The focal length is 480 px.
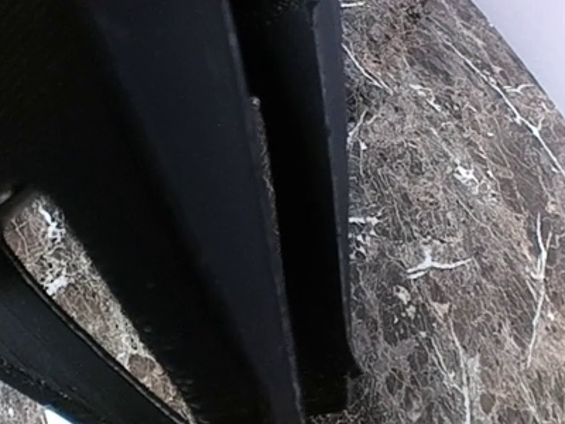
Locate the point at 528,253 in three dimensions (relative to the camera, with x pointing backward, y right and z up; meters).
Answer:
(-0.427, 0.239, -0.042)

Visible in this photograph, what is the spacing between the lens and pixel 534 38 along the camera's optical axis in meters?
0.625

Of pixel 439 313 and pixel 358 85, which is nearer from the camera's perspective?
pixel 439 313

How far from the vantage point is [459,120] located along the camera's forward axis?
501 mm

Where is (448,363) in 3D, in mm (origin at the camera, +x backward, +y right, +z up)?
(-345, 128, -116)

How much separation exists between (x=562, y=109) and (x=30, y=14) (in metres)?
0.725

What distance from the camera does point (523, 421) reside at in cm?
33.5

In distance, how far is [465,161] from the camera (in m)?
0.467

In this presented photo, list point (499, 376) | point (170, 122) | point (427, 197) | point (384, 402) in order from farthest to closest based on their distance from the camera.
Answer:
point (427, 197)
point (499, 376)
point (384, 402)
point (170, 122)

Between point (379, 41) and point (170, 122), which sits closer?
point (170, 122)

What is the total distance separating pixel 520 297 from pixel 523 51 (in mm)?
431

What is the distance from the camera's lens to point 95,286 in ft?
0.998

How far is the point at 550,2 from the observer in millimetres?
585

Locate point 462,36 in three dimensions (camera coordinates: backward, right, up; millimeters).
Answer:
(-607, 253, 237)

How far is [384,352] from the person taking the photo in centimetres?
33.7

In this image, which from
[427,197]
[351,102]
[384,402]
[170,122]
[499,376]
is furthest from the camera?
[351,102]

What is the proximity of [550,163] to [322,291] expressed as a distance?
0.543m

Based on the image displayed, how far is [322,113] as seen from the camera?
66 millimetres

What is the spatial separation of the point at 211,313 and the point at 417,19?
639 mm

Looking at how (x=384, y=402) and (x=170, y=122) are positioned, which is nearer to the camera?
(x=170, y=122)

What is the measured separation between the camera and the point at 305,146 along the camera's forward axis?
0.221ft

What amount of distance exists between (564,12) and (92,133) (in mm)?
730

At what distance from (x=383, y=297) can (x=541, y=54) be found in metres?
0.496
